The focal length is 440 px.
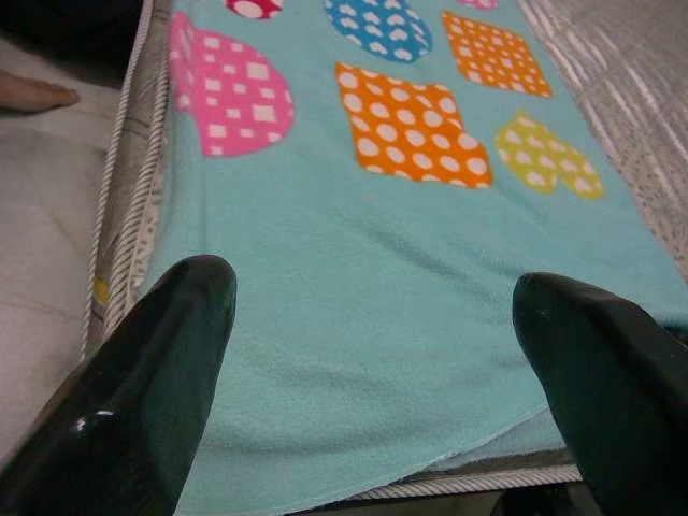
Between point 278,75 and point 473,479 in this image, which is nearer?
point 473,479

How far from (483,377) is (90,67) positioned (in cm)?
94.5

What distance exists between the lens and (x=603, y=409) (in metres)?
0.07

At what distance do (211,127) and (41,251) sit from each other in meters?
0.53

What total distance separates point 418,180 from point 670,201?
362mm

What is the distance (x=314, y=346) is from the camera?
262 millimetres

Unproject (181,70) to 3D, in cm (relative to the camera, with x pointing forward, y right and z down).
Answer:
(33.1, -12.9, -14.1)

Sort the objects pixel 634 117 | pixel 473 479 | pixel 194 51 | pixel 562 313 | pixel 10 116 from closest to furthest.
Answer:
pixel 562 313
pixel 473 479
pixel 194 51
pixel 634 117
pixel 10 116

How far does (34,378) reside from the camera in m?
0.61

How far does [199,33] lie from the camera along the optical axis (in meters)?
0.38

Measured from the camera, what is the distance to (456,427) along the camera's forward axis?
0.27m

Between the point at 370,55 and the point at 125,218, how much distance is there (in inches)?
12.16

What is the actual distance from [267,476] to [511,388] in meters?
0.17

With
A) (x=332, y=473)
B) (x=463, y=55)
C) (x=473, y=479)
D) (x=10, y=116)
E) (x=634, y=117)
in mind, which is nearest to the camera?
(x=332, y=473)

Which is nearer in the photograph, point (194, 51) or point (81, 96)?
point (194, 51)

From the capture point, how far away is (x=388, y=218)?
341mm

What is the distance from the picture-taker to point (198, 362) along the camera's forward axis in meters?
0.08

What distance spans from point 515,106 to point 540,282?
0.48 meters

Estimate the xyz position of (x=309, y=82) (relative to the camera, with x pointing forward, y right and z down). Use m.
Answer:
(0.399, -0.037, -0.159)

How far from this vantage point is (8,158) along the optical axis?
74.7 centimetres

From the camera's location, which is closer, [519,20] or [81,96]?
[519,20]

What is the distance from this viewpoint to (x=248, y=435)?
232mm

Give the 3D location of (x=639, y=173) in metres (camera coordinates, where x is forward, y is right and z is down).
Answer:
(0.540, 0.357, -0.102)
